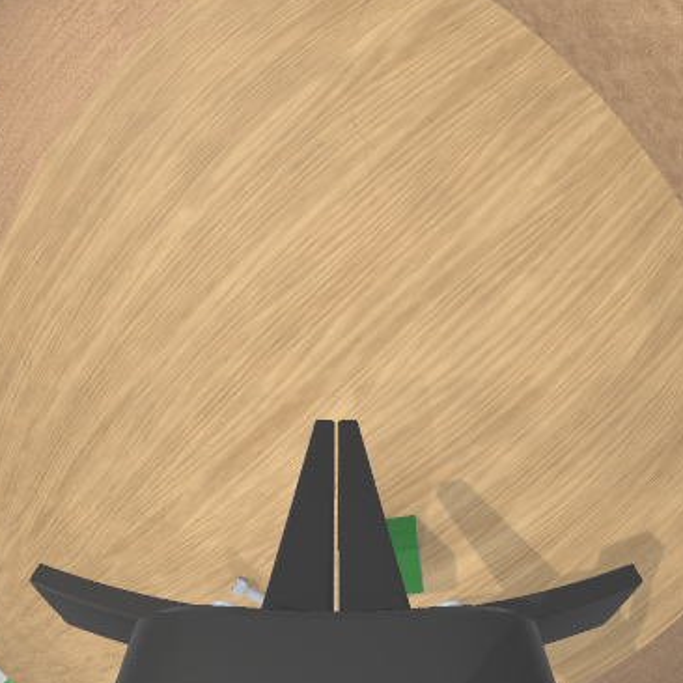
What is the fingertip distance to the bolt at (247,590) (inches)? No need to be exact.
6 inches.

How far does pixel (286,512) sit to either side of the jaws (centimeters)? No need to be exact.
3 centimeters left.

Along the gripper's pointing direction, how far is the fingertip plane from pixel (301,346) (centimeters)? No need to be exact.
7 centimeters.

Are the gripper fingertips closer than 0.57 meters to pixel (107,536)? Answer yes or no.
Yes.

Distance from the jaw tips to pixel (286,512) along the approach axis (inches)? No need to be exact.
2 inches.

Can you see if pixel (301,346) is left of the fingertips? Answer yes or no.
Yes.

